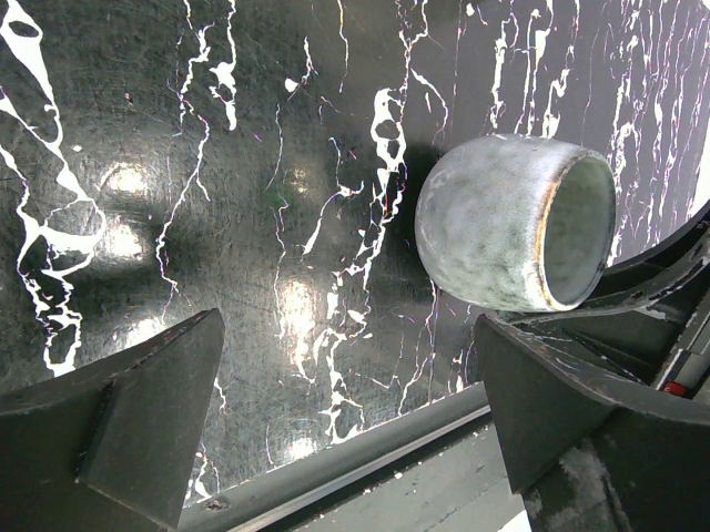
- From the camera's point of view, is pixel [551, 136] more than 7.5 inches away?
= Yes
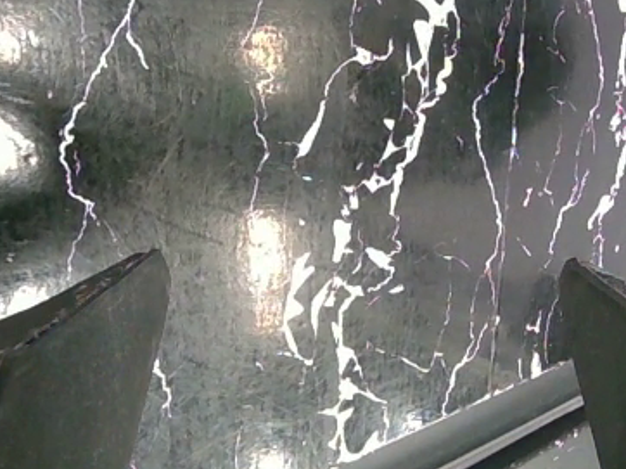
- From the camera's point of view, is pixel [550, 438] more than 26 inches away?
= No
